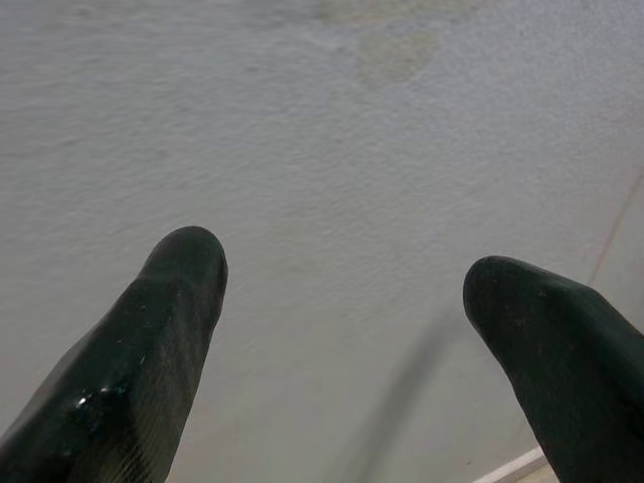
From the camera's viewpoint, is the point at (356,207) closer in than the point at (213,283)? no
How far into the scene is the point at (94,285), counting from the camera? Round it. Reply in plain English. Looks like 0.18 meters.
i need the depth for the point at (536,118)
Round it. Reply in plain English. Its depth is about 0.23 meters.
If I'm looking through this camera, how far away is the point at (311,160)? Round it. Reply in plain English. Its depth is about 0.18 meters.
